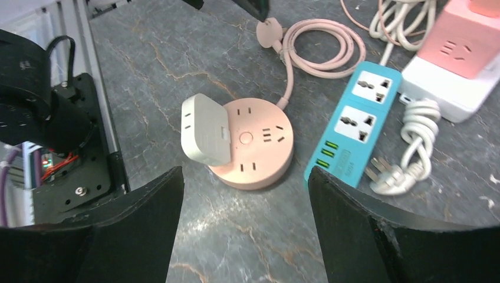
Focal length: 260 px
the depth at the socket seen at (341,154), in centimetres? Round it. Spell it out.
Twenty-five centimetres
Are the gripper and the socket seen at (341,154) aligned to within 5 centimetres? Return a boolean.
False
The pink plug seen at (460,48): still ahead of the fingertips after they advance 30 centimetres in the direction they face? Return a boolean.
False
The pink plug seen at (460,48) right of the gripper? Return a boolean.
True
